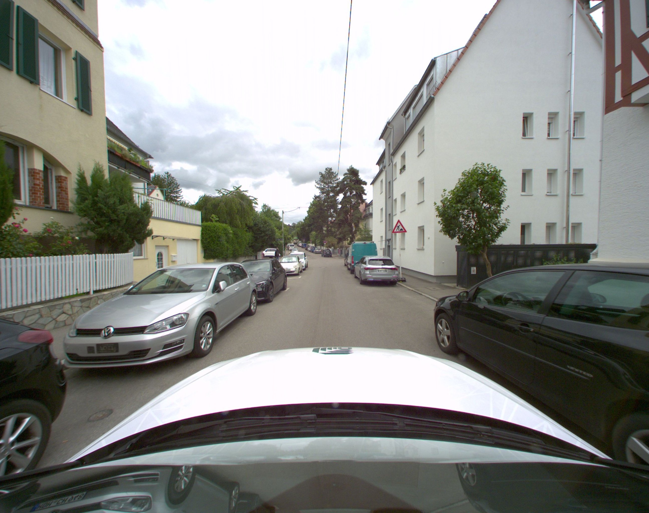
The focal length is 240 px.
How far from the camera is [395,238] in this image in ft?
66.2

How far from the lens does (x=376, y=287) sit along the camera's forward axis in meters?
11.3

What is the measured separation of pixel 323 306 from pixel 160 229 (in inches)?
367

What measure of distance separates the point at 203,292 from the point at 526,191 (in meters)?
15.5

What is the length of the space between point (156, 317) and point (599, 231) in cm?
834

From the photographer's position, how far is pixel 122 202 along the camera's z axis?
7.30 metres

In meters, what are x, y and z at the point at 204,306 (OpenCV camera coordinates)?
(-2.02, 0.82, 3.94)

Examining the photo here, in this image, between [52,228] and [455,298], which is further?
[52,228]

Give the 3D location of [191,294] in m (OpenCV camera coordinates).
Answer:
(-2.26, 0.64, 3.99)

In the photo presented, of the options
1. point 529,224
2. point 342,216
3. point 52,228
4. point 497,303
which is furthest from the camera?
point 342,216

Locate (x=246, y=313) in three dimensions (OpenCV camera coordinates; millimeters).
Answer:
(-2163, 1503, 6324)

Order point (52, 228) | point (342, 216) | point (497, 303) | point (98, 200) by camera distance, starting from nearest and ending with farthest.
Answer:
point (497, 303), point (52, 228), point (98, 200), point (342, 216)

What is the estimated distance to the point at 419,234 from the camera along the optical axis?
48.4 ft

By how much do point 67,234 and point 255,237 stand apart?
16799 millimetres

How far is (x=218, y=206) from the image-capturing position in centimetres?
1740

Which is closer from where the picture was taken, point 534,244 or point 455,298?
point 455,298

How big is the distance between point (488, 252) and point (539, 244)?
2140 millimetres

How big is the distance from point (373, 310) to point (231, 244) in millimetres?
13713

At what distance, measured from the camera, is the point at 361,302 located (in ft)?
25.5

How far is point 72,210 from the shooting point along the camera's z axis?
7330mm

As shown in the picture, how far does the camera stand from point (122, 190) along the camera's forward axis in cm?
736

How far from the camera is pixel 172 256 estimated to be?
12.3m
